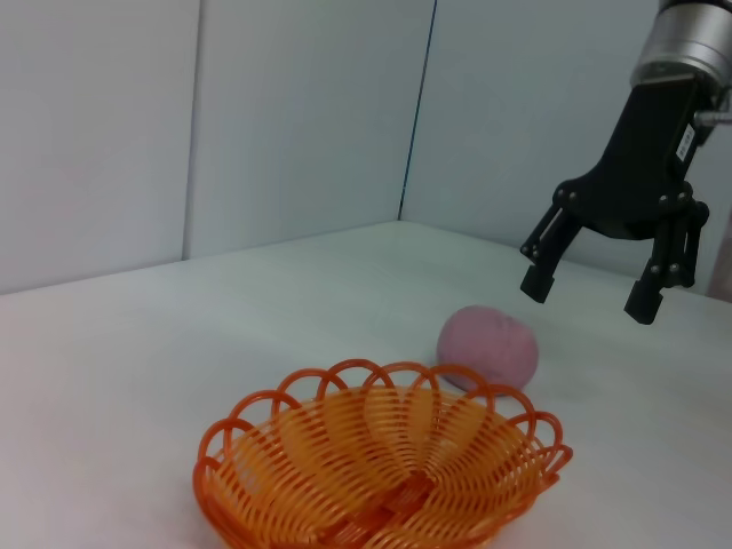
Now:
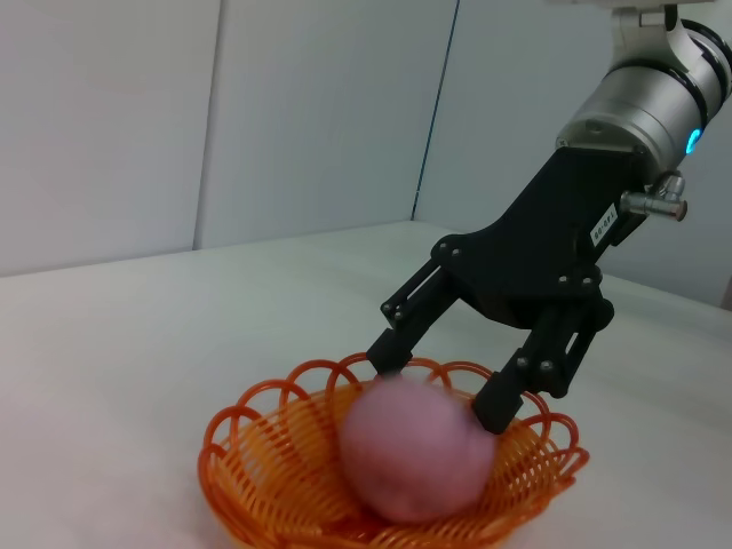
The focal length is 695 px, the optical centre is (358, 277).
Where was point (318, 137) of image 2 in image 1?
[302, 142]
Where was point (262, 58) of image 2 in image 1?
[243, 68]
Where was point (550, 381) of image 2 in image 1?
moved
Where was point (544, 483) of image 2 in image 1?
[530, 481]
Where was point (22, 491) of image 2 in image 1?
[23, 510]
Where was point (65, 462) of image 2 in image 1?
[64, 479]
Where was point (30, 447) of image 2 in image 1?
[29, 466]
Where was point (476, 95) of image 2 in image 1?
[457, 93]
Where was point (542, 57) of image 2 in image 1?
[521, 54]
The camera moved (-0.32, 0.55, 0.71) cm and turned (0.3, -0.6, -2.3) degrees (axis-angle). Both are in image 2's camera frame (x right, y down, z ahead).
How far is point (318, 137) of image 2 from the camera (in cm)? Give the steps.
In image 1: (302, 142)
Lens distortion: small
Without the rotation = (302, 142) rotated by (-0.3, 0.6, 2.3) degrees = (315, 144)
Disparity in y = 144 - 137 = 7 px, too small to triangulate
Depth ≈ 71.0 cm
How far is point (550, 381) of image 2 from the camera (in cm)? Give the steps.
In image 1: it moved, so can't triangulate
Depth ≈ 26.7 cm
